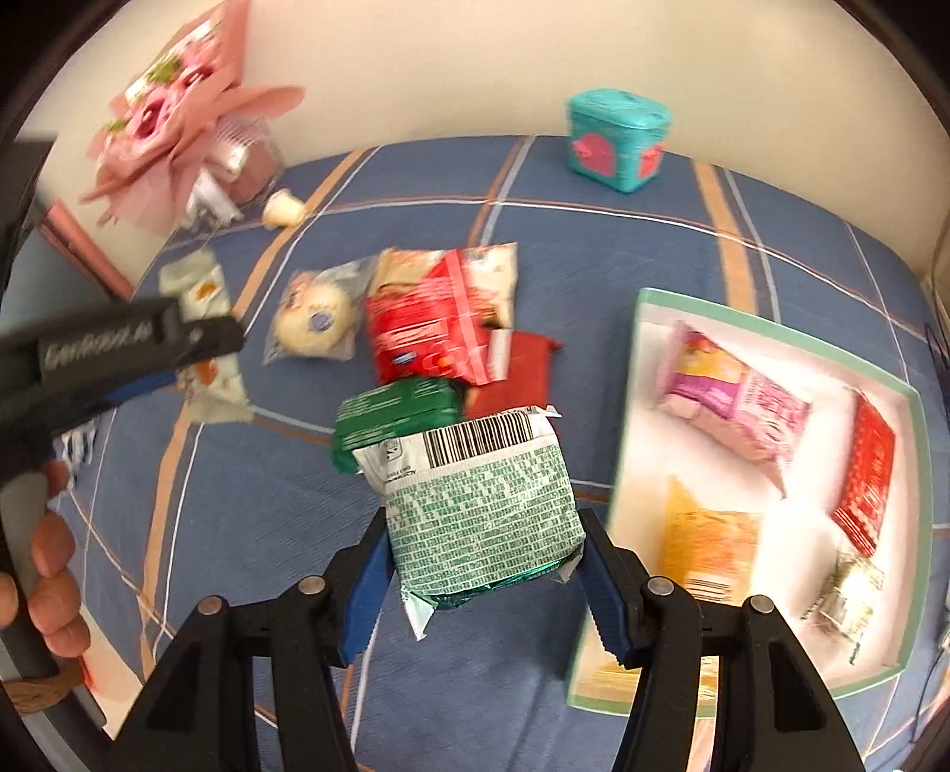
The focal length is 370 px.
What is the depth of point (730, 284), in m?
0.216
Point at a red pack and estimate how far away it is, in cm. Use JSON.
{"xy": [427, 331], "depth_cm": 18.1}
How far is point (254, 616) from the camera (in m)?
0.066
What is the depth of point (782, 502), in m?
0.161
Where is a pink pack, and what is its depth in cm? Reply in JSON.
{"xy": [707, 387], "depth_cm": 15.9}
